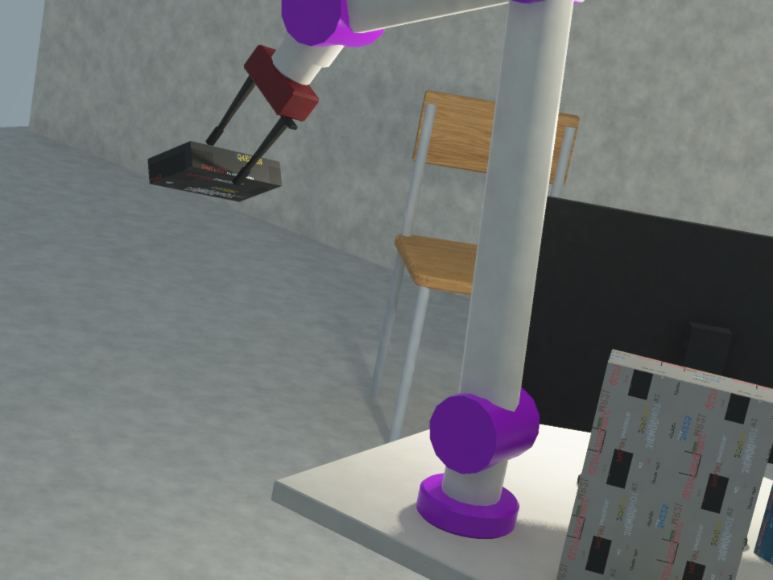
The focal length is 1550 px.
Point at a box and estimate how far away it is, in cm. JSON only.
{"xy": [212, 171], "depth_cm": 213.6}
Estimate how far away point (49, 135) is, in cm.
661.7
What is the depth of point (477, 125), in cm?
408.9
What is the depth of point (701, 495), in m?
1.803
